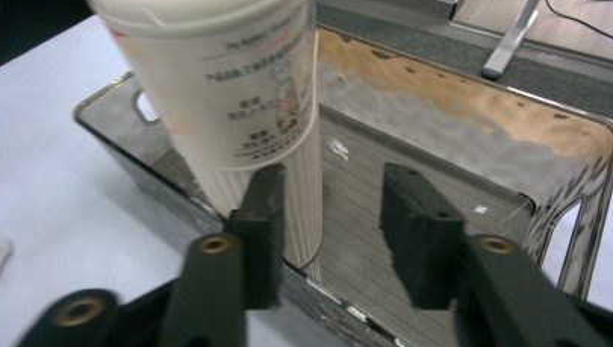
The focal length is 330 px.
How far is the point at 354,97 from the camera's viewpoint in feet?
0.858

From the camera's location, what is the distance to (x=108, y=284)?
211 mm

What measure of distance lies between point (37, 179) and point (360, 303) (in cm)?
27.1

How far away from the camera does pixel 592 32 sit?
53.20 inches

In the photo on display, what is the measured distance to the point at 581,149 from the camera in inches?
7.16

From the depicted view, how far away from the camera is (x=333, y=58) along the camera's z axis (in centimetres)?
24.5

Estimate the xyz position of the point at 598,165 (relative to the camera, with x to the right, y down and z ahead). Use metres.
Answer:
(0.146, -0.004, 0.163)

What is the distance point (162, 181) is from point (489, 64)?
1.380 m

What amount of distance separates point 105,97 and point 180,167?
0.236 ft

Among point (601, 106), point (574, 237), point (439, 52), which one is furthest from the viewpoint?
point (439, 52)

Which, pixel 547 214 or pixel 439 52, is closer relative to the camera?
pixel 547 214

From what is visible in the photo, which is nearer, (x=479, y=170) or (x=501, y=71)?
(x=479, y=170)

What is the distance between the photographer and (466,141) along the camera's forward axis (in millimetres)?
227

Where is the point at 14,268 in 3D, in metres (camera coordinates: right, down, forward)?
(-0.198, 0.065, 0.221)

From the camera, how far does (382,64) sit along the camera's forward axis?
0.222 m

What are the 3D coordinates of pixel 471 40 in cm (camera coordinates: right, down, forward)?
(69.6, -56.3, 137.8)

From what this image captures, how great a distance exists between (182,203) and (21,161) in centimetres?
20.6

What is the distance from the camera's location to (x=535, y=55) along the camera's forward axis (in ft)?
4.247

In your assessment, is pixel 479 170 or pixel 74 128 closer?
pixel 479 170

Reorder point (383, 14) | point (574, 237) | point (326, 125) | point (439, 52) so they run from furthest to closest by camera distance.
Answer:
point (383, 14) → point (439, 52) → point (326, 125) → point (574, 237)

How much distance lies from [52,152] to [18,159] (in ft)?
0.089

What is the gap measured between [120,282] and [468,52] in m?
1.479

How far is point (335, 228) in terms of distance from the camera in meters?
0.223
